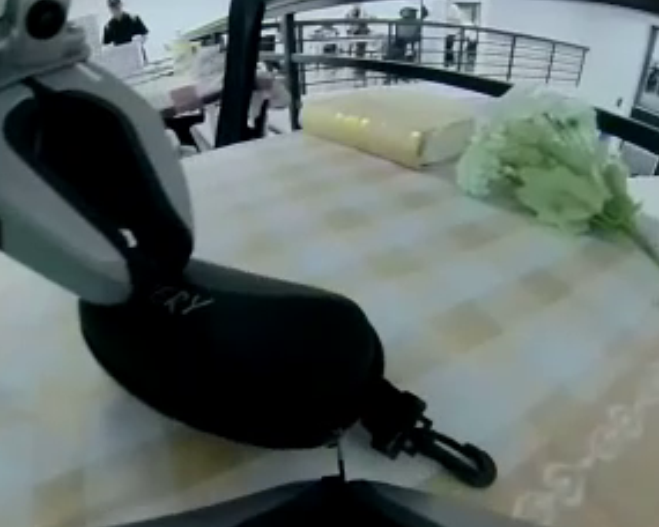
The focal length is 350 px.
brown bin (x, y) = Not visible
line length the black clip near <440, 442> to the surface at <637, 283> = 20cm
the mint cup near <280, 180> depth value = Not in view
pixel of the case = <241, 345>
